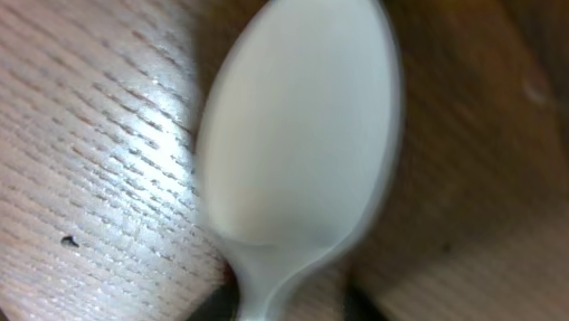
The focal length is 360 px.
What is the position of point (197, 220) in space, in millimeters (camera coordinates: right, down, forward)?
(-21, 14, 85)

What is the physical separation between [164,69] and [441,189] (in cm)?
6.3

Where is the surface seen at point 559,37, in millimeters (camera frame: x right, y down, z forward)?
(49, -22, 65)

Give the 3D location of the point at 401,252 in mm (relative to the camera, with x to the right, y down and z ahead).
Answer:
(29, 22, 88)

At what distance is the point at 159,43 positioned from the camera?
0.219ft

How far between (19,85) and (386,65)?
2.78 inches

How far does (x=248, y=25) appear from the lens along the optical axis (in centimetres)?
6.5

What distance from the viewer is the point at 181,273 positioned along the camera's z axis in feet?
0.306

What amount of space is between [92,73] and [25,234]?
0.159 feet

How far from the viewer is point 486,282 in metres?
0.092

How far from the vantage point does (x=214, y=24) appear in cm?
6.5

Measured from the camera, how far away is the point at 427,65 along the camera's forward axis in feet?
0.222

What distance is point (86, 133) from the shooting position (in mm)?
75

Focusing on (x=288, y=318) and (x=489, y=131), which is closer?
(x=489, y=131)

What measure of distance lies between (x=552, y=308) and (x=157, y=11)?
0.395ft

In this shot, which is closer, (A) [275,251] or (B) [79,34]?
(B) [79,34]

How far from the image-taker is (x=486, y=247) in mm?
87

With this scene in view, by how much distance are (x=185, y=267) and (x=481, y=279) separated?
3.00 inches

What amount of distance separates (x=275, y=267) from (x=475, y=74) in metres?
0.061

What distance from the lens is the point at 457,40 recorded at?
6.6 cm

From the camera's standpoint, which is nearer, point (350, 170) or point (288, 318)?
point (350, 170)
